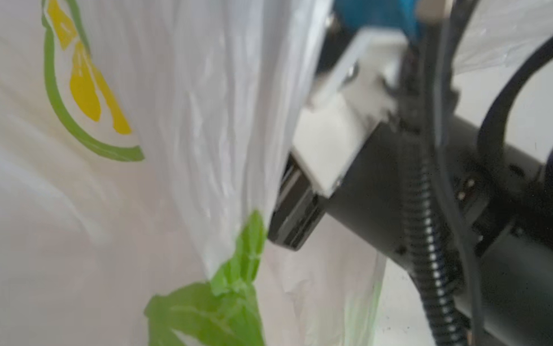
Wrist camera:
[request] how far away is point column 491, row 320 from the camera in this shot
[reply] 14.7 cm from the camera.
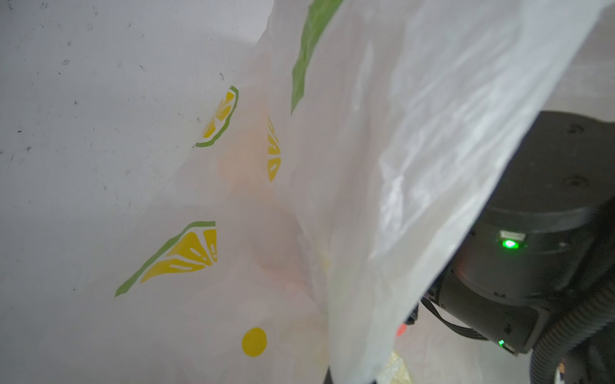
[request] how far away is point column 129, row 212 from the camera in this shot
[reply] 22.0 cm from the camera.
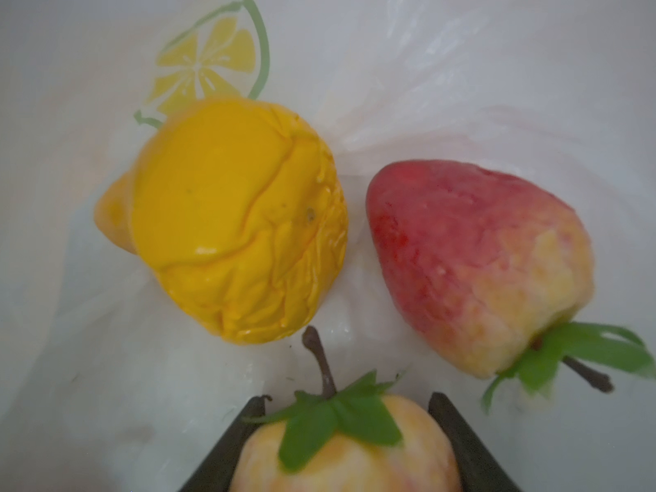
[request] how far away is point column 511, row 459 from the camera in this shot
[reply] 9.8 cm from the camera.
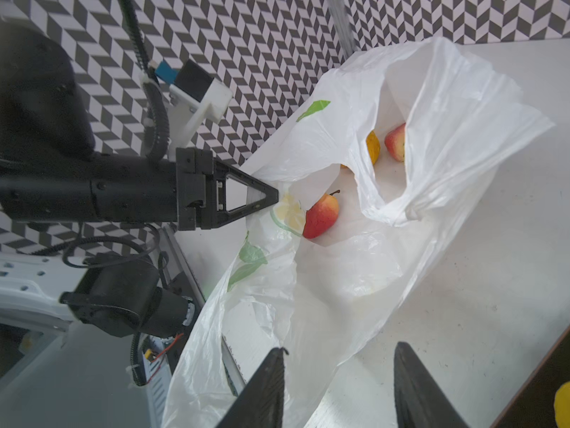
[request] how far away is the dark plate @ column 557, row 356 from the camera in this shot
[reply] 16.7 cm from the camera.
